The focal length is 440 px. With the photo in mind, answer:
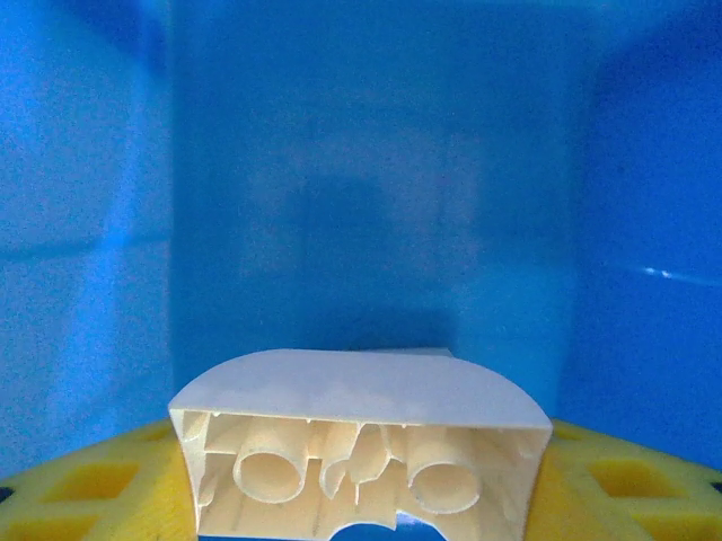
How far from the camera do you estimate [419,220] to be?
13.3 centimetres

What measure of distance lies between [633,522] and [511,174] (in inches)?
3.88

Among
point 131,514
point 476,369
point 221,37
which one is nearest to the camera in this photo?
point 131,514

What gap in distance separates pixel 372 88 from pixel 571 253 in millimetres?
78

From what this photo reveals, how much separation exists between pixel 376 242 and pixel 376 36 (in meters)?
0.058

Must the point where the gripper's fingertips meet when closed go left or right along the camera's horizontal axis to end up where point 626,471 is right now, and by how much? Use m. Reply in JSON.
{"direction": "right", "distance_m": 0.043}

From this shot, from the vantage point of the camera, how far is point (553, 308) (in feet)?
0.455

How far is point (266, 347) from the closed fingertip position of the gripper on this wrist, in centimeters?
5.5

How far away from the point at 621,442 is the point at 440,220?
0.076m

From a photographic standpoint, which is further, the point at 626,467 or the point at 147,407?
the point at 147,407

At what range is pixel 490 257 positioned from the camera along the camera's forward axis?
13.5 centimetres

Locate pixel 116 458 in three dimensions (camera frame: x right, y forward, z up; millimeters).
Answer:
(-38, 71, -30)

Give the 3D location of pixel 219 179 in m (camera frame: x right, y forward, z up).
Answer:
(-0.040, 0.130, 0.027)

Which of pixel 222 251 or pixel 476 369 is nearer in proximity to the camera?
pixel 476 369

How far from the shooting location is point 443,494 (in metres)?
0.081

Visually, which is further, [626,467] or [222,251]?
[222,251]

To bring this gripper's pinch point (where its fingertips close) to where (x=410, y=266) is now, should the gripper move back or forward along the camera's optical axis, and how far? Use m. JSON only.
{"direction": "forward", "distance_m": 0.042}

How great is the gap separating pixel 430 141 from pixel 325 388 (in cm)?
8.3

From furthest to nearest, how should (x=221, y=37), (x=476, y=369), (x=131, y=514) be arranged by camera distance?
(x=221, y=37)
(x=476, y=369)
(x=131, y=514)

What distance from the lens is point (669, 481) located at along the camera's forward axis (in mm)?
66

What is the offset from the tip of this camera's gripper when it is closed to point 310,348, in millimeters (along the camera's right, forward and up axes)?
(-14, 46, 11)

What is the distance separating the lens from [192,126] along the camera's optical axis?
127 mm

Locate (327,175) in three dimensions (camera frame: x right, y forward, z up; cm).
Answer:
(-0.8, 13.0, 2.8)

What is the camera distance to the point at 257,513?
3.24 inches

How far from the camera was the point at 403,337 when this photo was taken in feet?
0.455

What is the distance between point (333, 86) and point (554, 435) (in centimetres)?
10.4

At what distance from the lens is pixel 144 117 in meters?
0.115
